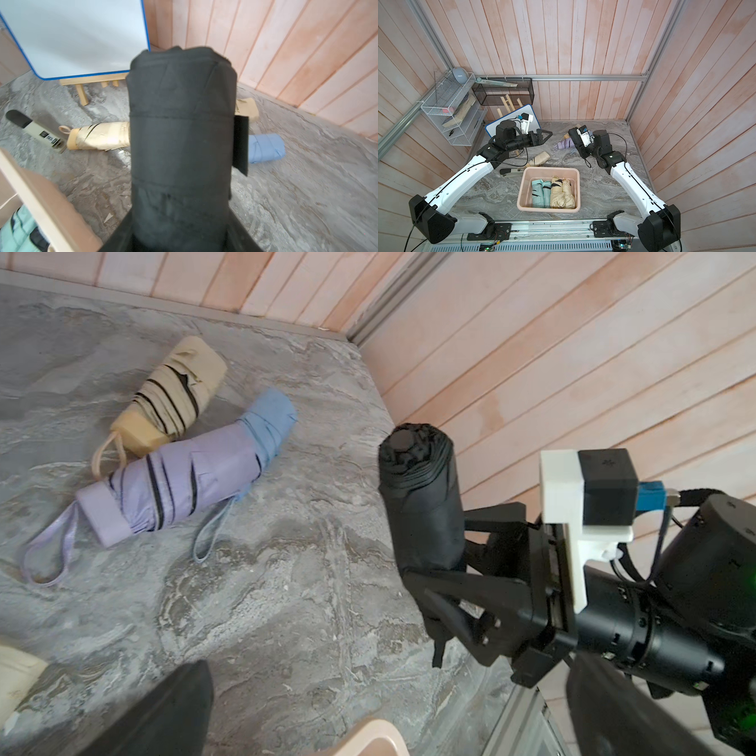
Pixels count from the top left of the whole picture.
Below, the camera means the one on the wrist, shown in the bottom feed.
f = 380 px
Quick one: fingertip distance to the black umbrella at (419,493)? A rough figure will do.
I'd put it at 14 centimetres.

